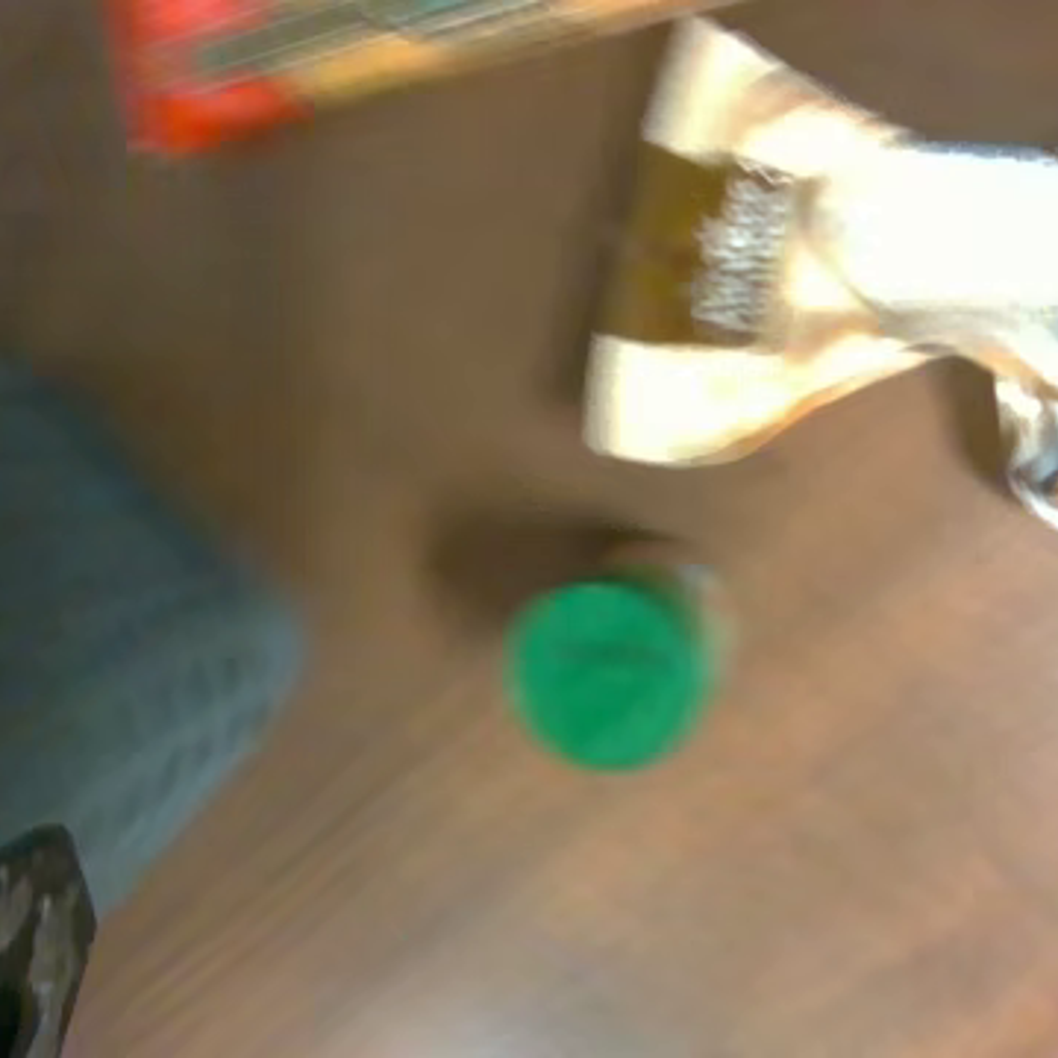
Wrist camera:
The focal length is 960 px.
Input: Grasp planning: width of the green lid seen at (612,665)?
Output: about 6.7 centimeters
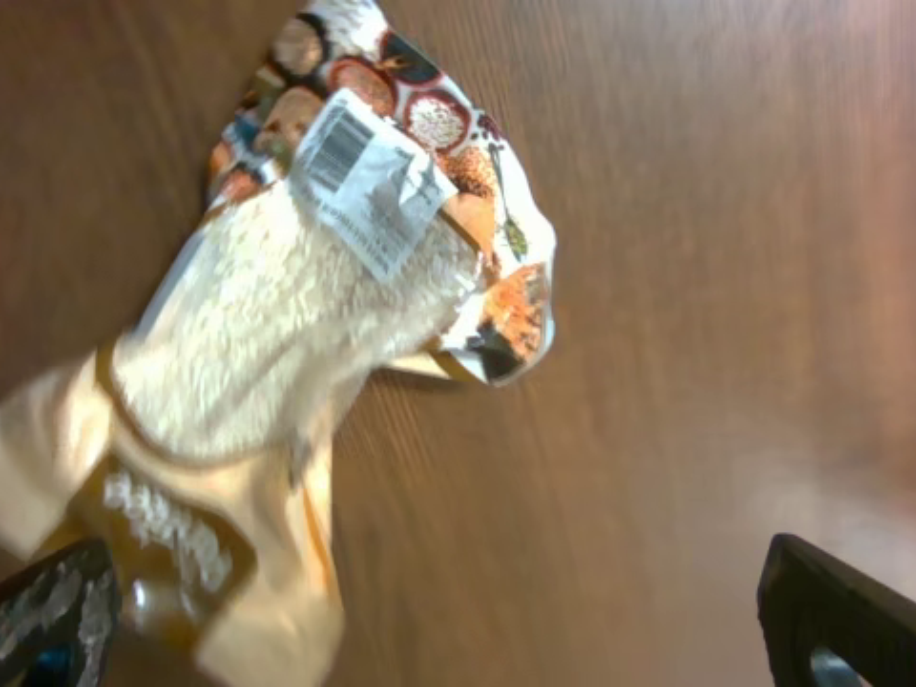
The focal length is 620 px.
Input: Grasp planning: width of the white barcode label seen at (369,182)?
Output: about 4.8 centimeters
